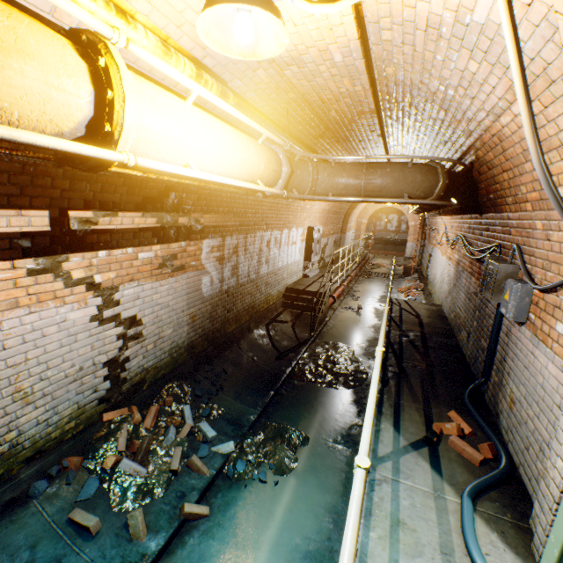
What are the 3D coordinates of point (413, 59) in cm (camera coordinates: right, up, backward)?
(119, 201, -254)

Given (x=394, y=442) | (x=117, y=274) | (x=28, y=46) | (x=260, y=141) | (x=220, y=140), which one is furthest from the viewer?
(x=117, y=274)

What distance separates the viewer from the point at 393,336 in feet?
18.9

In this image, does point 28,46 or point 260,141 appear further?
point 260,141

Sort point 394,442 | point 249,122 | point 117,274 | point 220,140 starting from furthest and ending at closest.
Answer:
1. point 117,274
2. point 394,442
3. point 249,122
4. point 220,140

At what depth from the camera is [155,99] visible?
4.90 ft

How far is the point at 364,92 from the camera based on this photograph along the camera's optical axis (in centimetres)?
327

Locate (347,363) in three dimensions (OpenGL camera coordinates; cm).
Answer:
(151, -186, -638)

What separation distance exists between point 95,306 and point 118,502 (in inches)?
84.4

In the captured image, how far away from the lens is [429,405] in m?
3.68

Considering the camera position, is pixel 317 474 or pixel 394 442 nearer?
pixel 394 442

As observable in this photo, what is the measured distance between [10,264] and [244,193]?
2.32 meters

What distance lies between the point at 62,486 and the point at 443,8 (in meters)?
5.29

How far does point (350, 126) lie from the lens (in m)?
4.50

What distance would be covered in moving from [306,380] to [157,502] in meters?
3.31

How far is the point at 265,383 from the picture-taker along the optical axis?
541 cm

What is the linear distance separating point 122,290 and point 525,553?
453 cm

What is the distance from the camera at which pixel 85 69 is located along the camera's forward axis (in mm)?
1162

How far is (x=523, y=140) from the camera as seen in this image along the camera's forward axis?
236cm

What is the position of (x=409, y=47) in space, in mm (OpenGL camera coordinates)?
(1090, 1988, -2396)

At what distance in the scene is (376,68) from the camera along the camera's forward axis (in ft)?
9.57

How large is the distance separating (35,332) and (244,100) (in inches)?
135

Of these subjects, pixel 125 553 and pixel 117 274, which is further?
pixel 117 274
